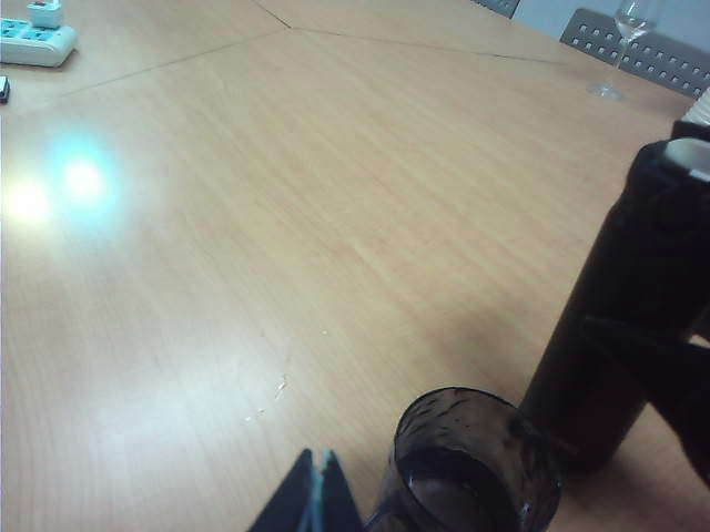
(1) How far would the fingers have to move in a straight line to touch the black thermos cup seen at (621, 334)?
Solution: 0.194 m
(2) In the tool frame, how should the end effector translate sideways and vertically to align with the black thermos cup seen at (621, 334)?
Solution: 0.129 m to the right, 0.064 m down
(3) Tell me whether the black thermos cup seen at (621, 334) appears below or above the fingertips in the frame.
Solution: above
